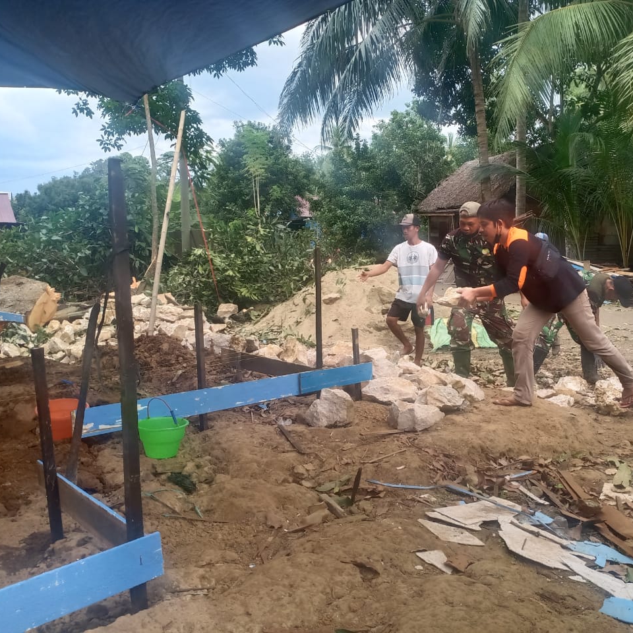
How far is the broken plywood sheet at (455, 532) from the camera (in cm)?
307.2
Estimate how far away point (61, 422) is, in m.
3.957
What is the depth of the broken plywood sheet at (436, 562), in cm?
278.3
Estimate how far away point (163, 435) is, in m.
3.625
